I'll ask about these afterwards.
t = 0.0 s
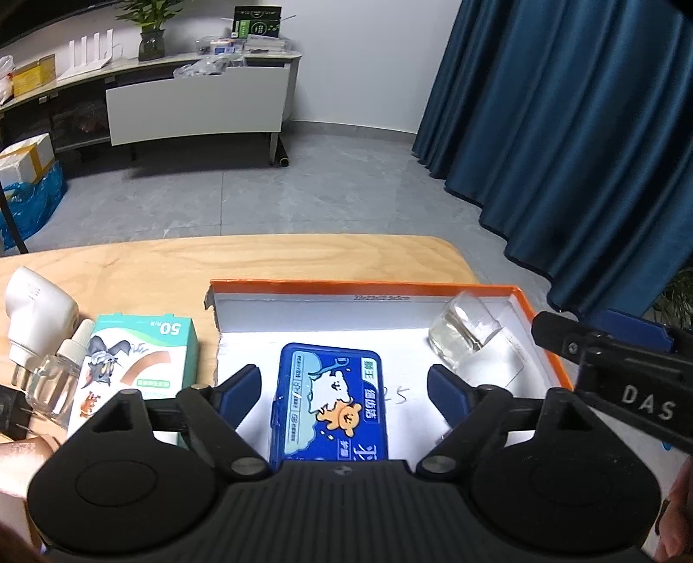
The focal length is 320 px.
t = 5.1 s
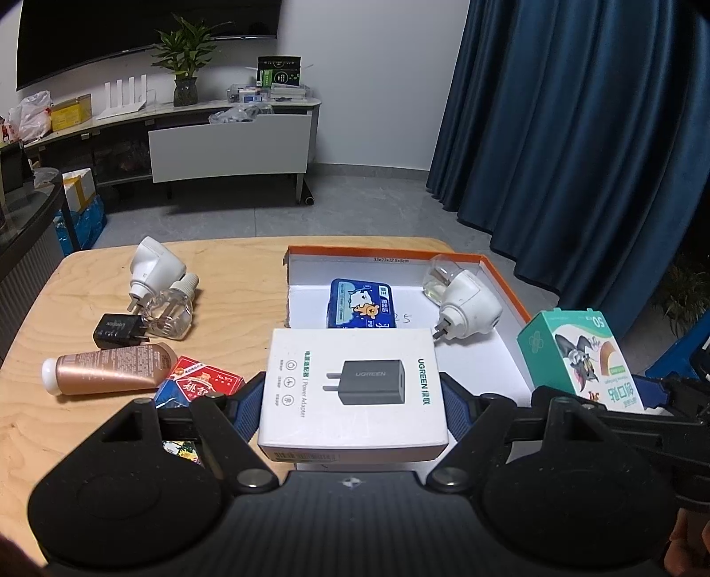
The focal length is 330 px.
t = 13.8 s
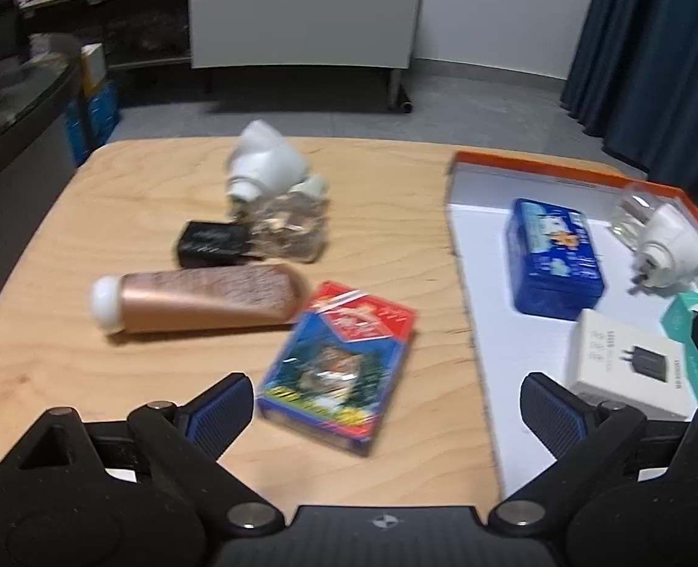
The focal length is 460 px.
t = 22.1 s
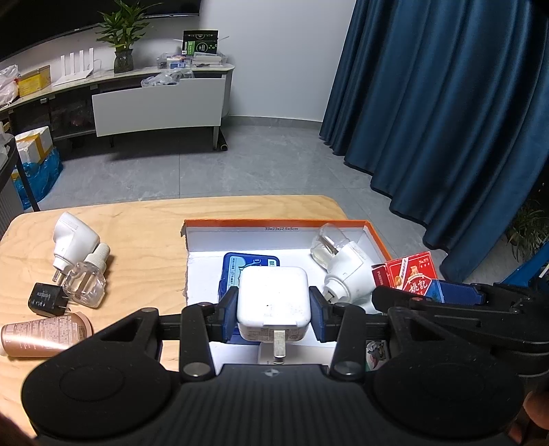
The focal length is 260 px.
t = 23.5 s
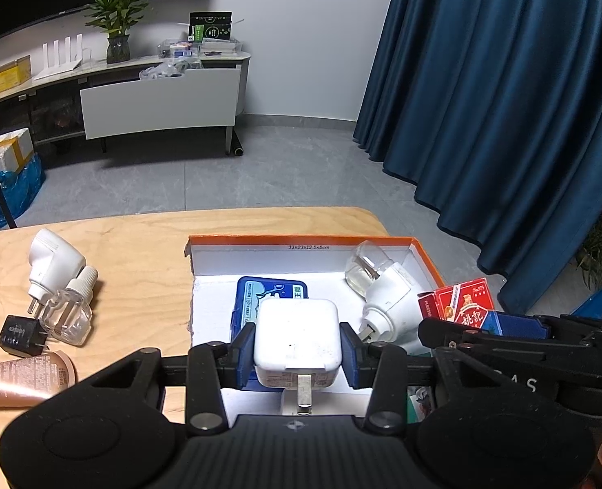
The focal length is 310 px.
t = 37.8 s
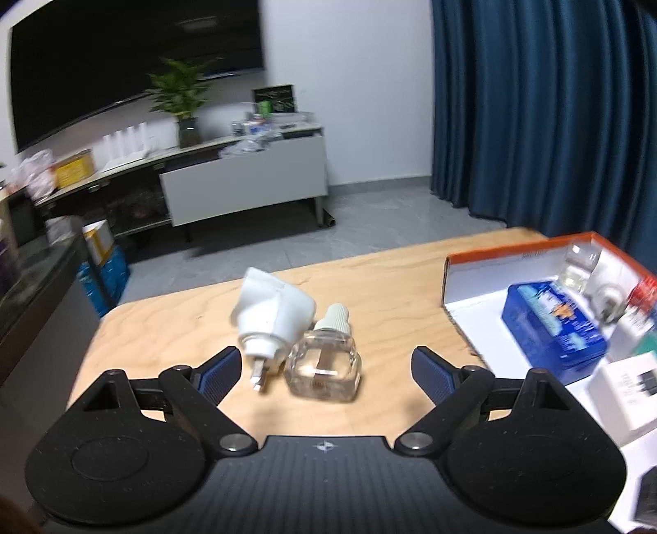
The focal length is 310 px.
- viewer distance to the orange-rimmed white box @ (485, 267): 9.8 inches
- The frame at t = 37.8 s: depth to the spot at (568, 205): 34.5 inches
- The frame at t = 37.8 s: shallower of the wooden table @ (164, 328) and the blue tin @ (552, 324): the blue tin
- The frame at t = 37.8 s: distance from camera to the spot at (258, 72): 47.1 inches
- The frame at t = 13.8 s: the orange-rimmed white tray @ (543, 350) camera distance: 10.3 inches
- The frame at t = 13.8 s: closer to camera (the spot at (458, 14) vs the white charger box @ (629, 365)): the white charger box @ (629, 365)
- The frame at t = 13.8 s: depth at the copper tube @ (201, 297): 9.8 inches
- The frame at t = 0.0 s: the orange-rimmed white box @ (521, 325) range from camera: 9.0 inches
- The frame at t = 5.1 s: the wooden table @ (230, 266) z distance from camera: 14.6 inches
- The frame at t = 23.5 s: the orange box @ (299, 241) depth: 11.1 inches
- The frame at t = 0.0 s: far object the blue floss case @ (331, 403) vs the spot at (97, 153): the spot at (97, 153)
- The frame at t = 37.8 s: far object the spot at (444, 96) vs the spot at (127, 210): the spot at (444, 96)
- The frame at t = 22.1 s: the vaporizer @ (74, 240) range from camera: 8.7 inches
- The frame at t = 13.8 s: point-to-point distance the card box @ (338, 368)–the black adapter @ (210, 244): 4.7 inches
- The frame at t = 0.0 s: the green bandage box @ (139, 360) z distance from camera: 6.1 inches
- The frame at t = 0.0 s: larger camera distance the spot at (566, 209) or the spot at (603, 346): the spot at (566, 209)
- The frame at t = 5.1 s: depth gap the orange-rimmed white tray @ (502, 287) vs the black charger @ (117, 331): 3.8 inches
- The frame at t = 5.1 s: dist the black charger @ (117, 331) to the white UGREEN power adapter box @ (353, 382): 9.5 inches
